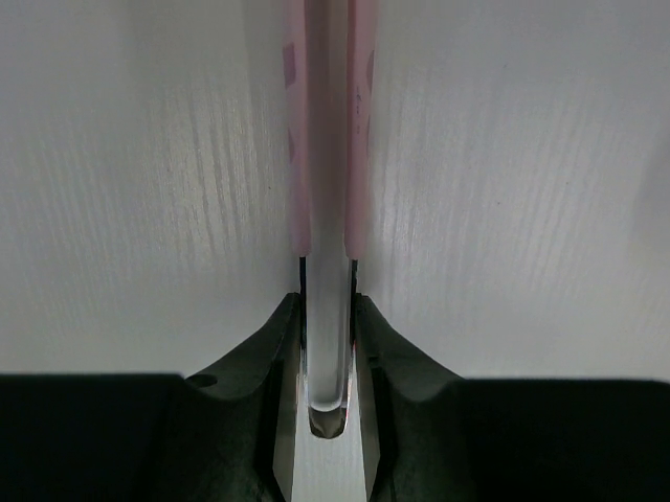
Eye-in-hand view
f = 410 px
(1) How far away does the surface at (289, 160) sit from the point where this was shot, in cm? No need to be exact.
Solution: Around 13 cm
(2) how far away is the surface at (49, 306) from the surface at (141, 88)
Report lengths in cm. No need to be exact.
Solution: Around 9 cm
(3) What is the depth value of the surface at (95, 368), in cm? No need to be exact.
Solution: Around 16 cm
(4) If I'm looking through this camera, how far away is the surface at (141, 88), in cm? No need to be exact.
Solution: Around 12 cm
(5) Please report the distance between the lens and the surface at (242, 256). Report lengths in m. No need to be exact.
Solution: Around 0.15 m
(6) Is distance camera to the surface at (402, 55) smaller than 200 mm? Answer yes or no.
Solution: Yes
